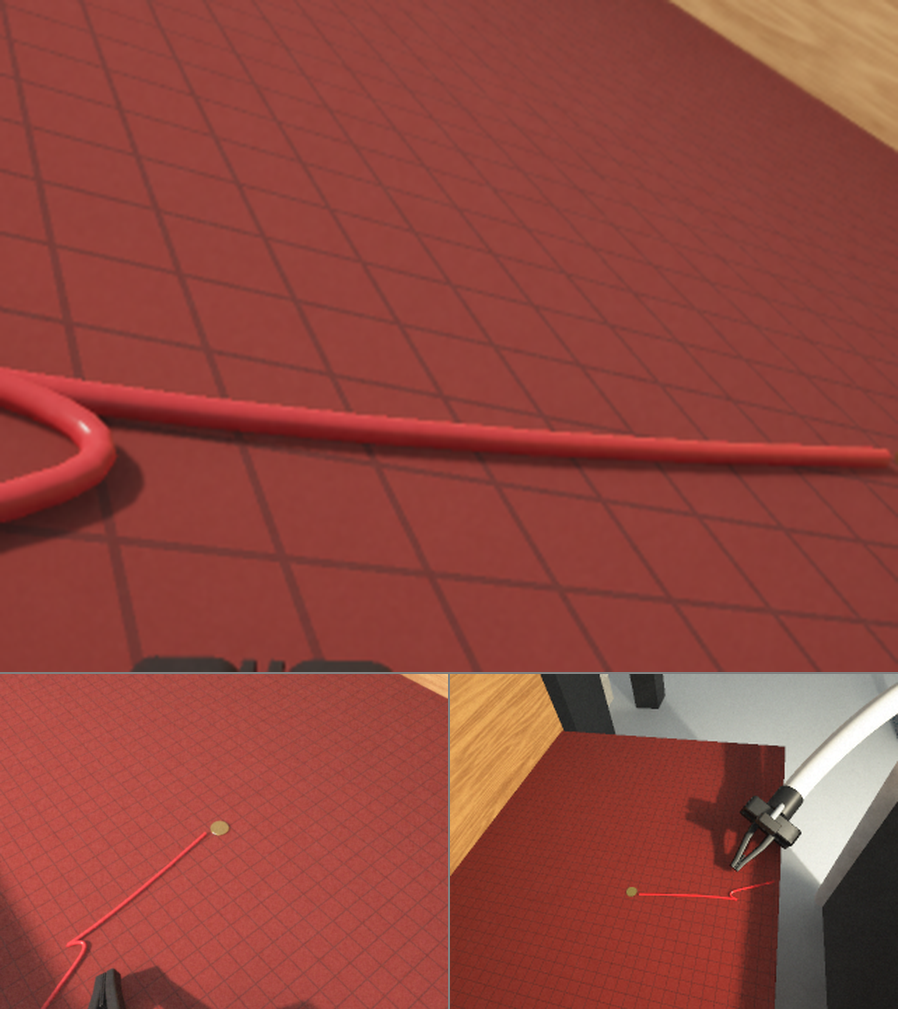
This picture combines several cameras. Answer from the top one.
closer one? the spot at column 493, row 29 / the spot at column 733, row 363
The spot at column 733, row 363

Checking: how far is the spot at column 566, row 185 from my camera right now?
38.5 cm

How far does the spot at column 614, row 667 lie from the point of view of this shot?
17.5 cm

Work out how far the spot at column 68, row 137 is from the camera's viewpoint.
23.7 cm

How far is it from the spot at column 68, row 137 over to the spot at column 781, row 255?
28.3 cm

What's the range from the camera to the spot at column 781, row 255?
43.9 cm

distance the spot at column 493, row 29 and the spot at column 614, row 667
43.9 cm

